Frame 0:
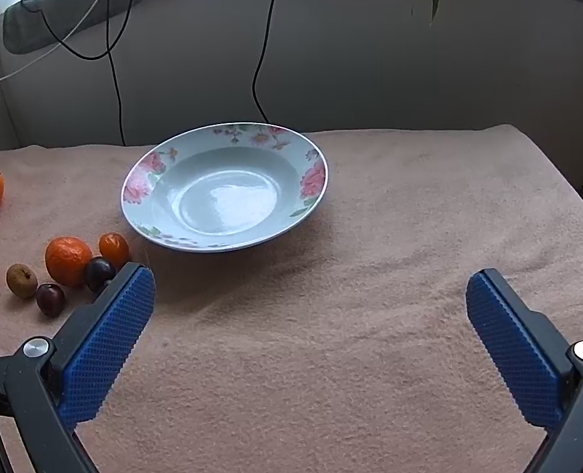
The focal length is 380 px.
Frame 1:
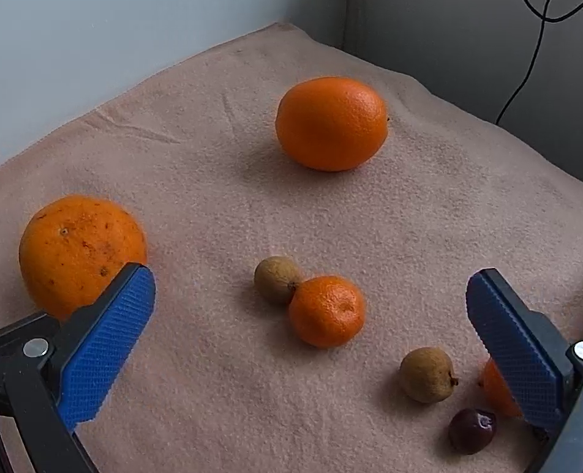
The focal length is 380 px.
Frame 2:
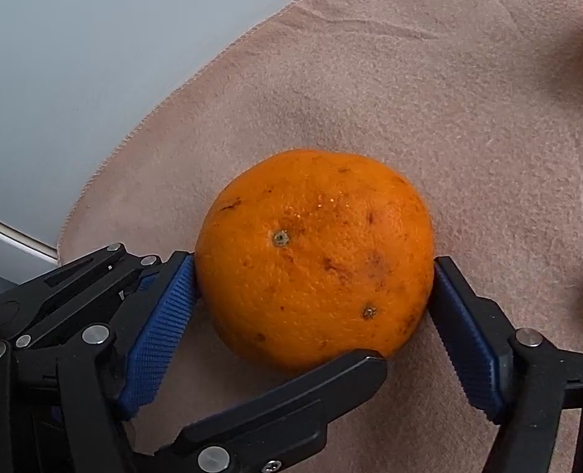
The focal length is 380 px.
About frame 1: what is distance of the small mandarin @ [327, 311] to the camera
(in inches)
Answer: The small mandarin @ [327, 311] sits 6.8 in from the camera.
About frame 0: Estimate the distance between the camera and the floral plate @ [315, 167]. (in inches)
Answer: The camera is separated from the floral plate @ [315, 167] by 12.4 in.
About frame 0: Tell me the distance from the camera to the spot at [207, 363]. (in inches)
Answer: From where the picture was taken, the spot at [207, 363] is about 8.6 in away.
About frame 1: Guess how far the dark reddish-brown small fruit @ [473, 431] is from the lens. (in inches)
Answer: The distance from the camera to the dark reddish-brown small fruit @ [473, 431] is 5.7 in.
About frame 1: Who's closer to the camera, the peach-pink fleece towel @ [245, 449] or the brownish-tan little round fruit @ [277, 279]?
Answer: Depth-wise, of the peach-pink fleece towel @ [245, 449] and the brownish-tan little round fruit @ [277, 279], the nearer is the peach-pink fleece towel.
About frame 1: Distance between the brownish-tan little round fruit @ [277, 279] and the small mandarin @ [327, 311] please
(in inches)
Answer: The brownish-tan little round fruit @ [277, 279] and the small mandarin @ [327, 311] sit about 1.3 in from each other.
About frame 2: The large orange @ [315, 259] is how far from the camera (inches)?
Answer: The distance between the lens and the large orange @ [315, 259] is 3.6 in.
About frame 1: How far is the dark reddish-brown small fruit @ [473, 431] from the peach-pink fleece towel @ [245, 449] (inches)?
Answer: The distance separating the dark reddish-brown small fruit @ [473, 431] and the peach-pink fleece towel @ [245, 449] is roughly 4.1 in.
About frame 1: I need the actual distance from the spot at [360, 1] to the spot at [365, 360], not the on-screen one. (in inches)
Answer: Straight-line distance, the spot at [360, 1] to the spot at [365, 360]: 18.1 in.
